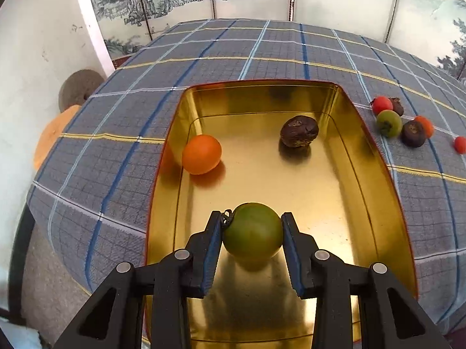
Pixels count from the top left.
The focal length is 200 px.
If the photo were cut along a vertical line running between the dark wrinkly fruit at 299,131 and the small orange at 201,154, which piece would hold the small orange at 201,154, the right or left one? left
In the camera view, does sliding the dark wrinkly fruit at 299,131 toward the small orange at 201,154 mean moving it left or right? left
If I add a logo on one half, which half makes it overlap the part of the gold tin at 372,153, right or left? right
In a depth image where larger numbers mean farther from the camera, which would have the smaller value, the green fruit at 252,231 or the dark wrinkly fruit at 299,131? the green fruit
